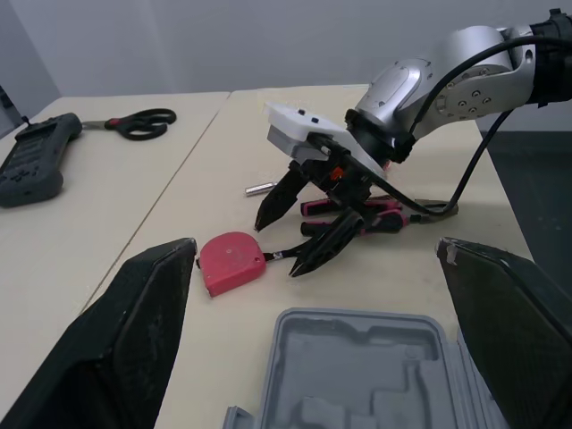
What's the z-distance of the pink-handled pliers at (325,208) from the camera? Answer in centimetres. Leave out the unit.
Answer:
36.7
How far back from the lens is the surface at (163,368)? Answer in centimetres. Leave out the unit.
Answer:
7.3
Order the surface at (154,141) and the surface at (309,291) by distance to the camera: which is closest?
Answer:
surface at (309,291)
What distance separates the surface at (403,290) from the camera? Answer in centimetres. Leave out the unit.
Answer:
29.1
Give me the depth of the surface at (458,359). Answer in centimetres. Leave out the unit.
Answer:
22.3
